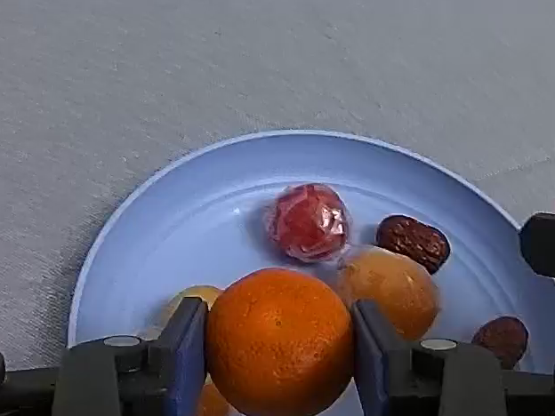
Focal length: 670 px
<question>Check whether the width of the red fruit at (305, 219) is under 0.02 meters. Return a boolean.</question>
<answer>false</answer>
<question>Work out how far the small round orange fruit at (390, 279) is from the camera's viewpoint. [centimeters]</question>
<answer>24.0 centimeters</answer>
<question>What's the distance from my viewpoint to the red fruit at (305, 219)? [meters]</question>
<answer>0.259 meters</answer>
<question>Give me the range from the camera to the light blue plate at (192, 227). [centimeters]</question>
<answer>26.7 centimeters</answer>
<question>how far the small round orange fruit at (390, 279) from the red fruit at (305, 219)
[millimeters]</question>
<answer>42 millimeters</answer>
